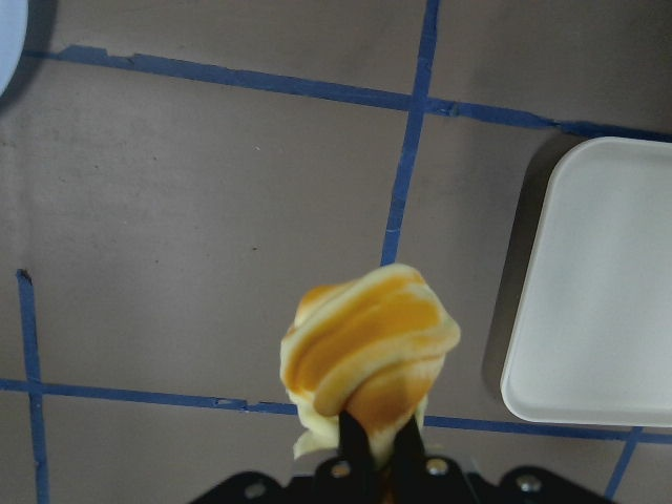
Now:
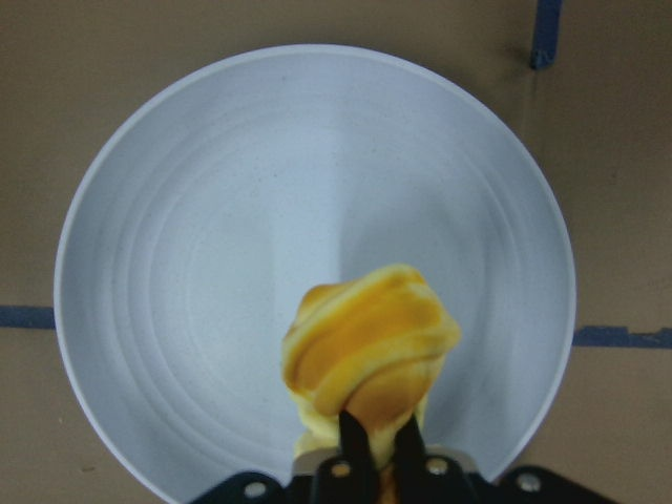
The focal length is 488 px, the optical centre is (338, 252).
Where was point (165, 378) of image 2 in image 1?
out of view
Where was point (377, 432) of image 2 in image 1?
moved
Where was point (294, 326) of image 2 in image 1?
moved
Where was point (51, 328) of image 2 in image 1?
out of view
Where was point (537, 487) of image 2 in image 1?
on the gripper
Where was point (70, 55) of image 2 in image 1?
out of view
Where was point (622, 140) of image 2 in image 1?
out of view
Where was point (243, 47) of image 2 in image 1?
out of view
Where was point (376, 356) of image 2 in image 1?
moved
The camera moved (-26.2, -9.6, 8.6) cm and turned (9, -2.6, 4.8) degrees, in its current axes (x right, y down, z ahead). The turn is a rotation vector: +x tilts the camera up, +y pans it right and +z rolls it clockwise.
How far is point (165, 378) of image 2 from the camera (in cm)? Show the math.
Match in image 1: out of view, so can't triangulate
Estimated depth ≈ 20.9 cm
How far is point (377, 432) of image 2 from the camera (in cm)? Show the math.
Match in image 1: it moved, so can't triangulate
Estimated depth ≈ 13.2 cm
